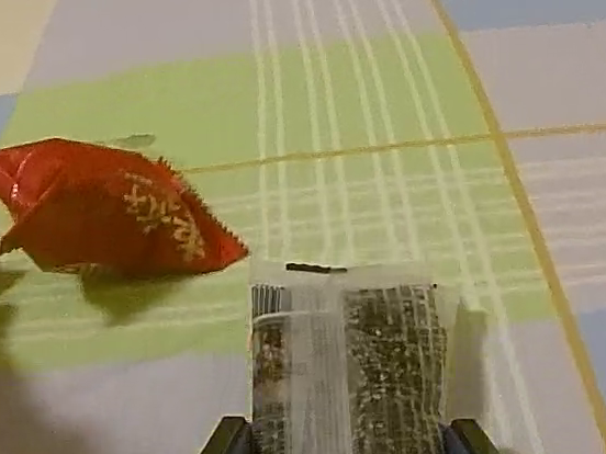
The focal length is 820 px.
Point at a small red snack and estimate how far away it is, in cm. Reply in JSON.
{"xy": [103, 207], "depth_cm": 20.4}
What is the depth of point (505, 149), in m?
0.25
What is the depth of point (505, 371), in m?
0.19
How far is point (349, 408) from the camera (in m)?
0.14
